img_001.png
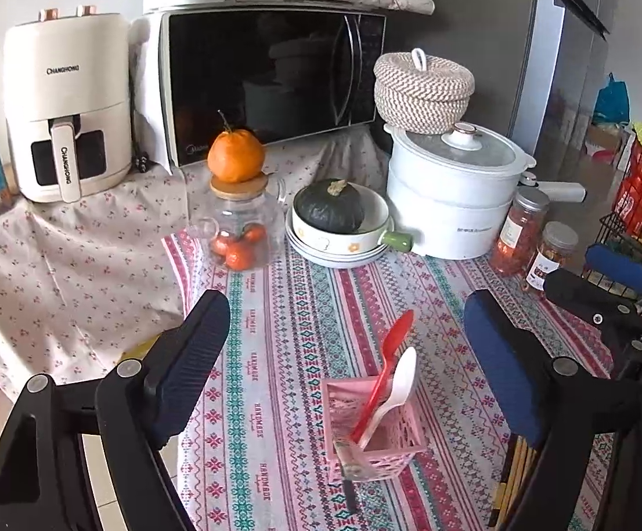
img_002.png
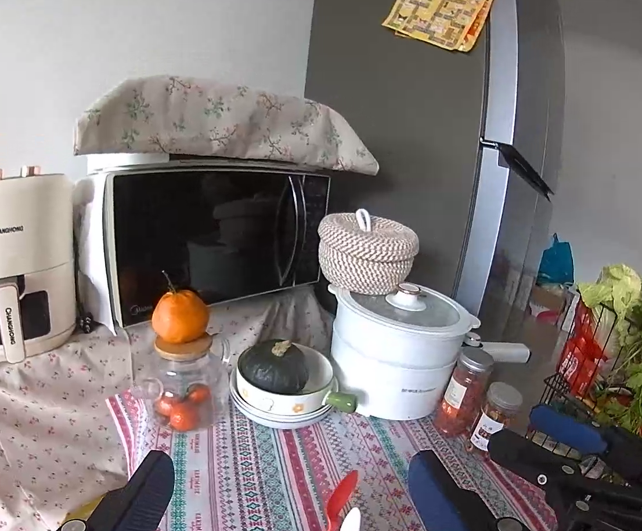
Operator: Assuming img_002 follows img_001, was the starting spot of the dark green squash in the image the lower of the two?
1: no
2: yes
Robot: 1
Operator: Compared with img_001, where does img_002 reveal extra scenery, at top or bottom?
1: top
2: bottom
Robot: 1
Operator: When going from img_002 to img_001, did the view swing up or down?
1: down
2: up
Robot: 1
